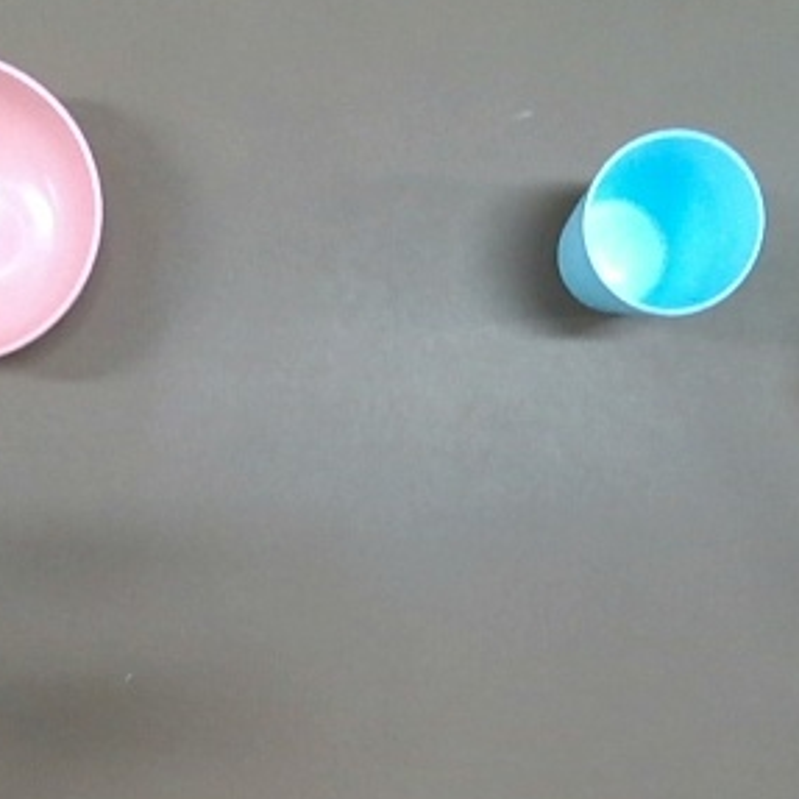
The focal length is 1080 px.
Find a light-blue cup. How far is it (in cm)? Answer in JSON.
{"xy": [663, 240], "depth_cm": 52.2}
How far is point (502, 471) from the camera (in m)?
0.540
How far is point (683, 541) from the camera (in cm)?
54.5
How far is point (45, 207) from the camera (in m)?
0.511
